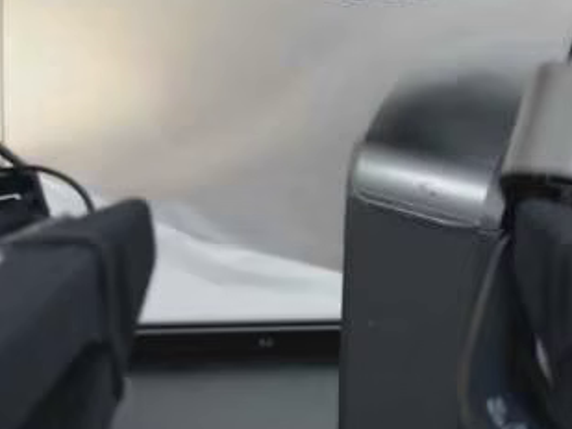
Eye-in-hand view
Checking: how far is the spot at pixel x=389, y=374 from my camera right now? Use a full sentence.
From the lens, the spot at pixel x=389, y=374 is about 0.420 meters away.

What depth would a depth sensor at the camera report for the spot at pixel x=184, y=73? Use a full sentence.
The range from the camera to the spot at pixel x=184, y=73 is 0.979 meters.

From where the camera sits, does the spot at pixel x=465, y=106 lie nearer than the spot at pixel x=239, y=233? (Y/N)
Y

